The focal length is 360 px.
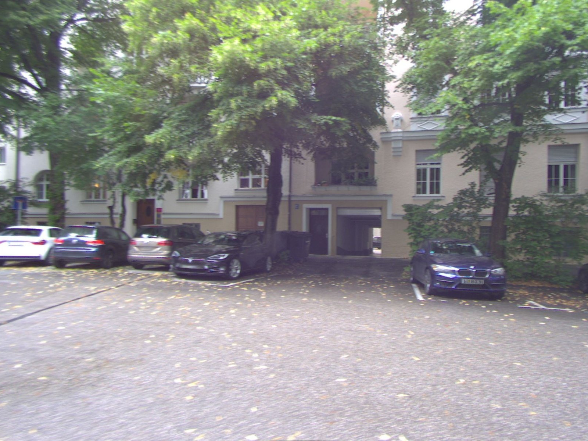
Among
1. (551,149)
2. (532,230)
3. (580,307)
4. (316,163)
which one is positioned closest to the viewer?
(580,307)

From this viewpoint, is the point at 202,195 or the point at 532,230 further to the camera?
the point at 202,195

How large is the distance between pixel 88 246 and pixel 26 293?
5.09m

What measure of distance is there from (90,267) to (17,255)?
294 centimetres

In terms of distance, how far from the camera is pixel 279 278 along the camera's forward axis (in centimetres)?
1098

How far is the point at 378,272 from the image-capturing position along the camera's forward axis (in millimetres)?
13568

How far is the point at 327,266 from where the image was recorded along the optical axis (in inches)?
574

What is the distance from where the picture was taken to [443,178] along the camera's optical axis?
18.6 m

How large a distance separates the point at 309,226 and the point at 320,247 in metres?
1.32

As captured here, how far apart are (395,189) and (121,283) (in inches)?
569

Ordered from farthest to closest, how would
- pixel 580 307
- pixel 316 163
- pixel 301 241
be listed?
pixel 316 163
pixel 301 241
pixel 580 307

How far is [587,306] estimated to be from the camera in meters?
7.20

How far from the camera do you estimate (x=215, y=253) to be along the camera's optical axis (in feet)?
34.0

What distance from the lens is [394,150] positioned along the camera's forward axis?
19.2 meters

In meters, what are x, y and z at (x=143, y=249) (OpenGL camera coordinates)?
(-4.92, -0.92, -12.04)

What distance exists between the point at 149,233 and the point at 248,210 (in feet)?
32.8

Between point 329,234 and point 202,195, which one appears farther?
point 202,195

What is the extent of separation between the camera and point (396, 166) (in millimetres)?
19283

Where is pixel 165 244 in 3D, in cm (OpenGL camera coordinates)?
(-422, -76, -1204)

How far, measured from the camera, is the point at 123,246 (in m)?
14.0

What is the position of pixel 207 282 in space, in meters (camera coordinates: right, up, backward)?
(-2.25, -1.55, -9.55)

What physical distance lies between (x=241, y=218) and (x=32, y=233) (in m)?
10.8
